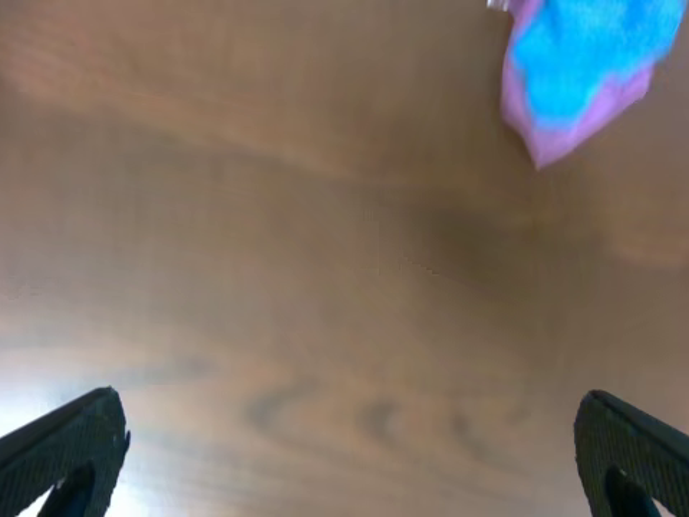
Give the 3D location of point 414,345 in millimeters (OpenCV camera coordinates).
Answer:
(61, 76, 408)

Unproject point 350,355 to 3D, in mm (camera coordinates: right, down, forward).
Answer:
(6, 82, 395)

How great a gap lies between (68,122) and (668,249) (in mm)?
586

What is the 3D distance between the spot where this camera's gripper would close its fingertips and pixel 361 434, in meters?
0.311

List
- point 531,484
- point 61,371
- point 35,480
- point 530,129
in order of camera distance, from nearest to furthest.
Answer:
point 35,480 → point 61,371 → point 531,484 → point 530,129

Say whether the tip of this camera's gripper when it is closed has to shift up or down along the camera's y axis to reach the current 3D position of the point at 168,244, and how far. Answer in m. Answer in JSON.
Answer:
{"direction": "up", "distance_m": 0.046}

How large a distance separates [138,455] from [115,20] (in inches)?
14.32

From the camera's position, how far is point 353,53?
447 mm

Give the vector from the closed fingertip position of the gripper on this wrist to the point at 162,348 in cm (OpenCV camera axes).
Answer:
(-14.2, 3.6, 27.0)

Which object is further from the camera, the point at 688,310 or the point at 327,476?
the point at 688,310

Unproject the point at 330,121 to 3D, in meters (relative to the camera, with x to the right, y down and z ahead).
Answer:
(-0.012, -0.127, 0.429)

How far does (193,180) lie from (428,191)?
0.212 meters

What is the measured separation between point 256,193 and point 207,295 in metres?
0.096

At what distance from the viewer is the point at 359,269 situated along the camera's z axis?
1.346ft

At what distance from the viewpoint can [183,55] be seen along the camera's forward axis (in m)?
0.411

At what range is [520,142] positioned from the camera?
47.0 centimetres

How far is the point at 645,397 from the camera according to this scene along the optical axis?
44.9 cm

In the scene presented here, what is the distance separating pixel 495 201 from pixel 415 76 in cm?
14.6

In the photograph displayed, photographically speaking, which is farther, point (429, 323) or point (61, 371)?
point (429, 323)

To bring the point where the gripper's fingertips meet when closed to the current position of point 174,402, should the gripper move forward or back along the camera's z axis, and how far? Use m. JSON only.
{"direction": "forward", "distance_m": 0.265}

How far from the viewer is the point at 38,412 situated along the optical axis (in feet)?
1.113

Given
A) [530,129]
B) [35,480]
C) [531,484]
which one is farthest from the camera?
[530,129]

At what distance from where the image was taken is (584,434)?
0.092 metres

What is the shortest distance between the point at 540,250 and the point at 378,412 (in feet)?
0.725

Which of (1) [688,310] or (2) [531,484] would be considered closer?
(2) [531,484]

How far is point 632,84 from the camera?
498 millimetres

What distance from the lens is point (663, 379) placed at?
0.457 meters
